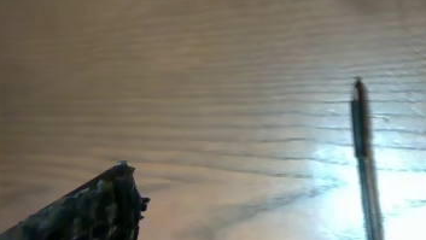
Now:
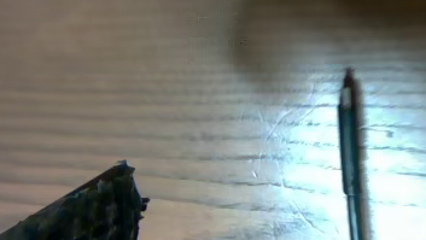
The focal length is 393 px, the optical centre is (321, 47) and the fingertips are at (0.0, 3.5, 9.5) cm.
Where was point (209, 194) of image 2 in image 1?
[266, 167]
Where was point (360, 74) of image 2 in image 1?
[364, 80]
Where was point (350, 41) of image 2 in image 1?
[357, 59]
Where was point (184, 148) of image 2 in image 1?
[249, 134]
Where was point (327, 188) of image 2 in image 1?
[346, 160]
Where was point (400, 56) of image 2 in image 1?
[390, 67]
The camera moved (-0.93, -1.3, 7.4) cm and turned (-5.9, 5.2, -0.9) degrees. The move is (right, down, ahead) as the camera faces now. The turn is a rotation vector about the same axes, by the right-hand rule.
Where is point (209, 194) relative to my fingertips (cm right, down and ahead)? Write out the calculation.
Match in image 1: (266, 167)
Lens distortion: small
Without the rotation = (266, 167) rotated by (5.9, -5.2, 0.9) degrees = (229, 124)
Shift in y = 124 - 194 = -70 px
Pixels from centre = 124 - 47 = 77 px
Depth = (focal length * move down - pixels from centre * move ahead) / shift = (393 * (-1.3) - 77 * 7.4) / (-70) = (-510.9 - 569.8) / (-70) = -1080.7 / (-70) = 15.4 cm
Right of the camera = (x - centre x) * depth / focal length = (209 - 321) * 15.4 / 393 = -4.4 cm
Down from the camera = (y - centre y) * depth / focal length = (194 - 47) * 15.4 / 393 = 5.8 cm
Offset = (right, down, depth) - fingertips = (-4.4, 5.8, 15.4) - (0.0, 3.5, 9.5) = (-4.4, 2.3, 5.9) cm
Would the fingertips close on that exact spot? no
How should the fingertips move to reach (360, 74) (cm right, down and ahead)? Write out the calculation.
Match in image 1: (364, 80)
Lens distortion: small
Without the rotation = (364, 80) rotated by (5.9, -5.2, 0.9) degrees = (328, 40)
Shift in y = 40 - 74 = -34 px
Pixels from centre = 40 - 47 = -7 px
Depth = (focal length * move down - pixels from centre * move ahead) / shift = (393 * (-1.3) - (-7) * 7.4) / (-34) = (-510.9 - (-51.8)) / (-34) = -459.1 / (-34) = 13.5 cm
Right of the camera = (x - centre x) * depth / focal length = (360 - 321) * 13.5 / 393 = 1.3 cm
Down from the camera = (y - centre y) * depth / focal length = (74 - 47) * 13.5 / 393 = 0.9 cm
Offset = (right, down, depth) - fingertips = (1.3, 0.9, 13.5) - (0.0, 3.5, 9.5) = (1.3, -2.6, 4.0) cm
Would the fingertips close on that exact spot? no
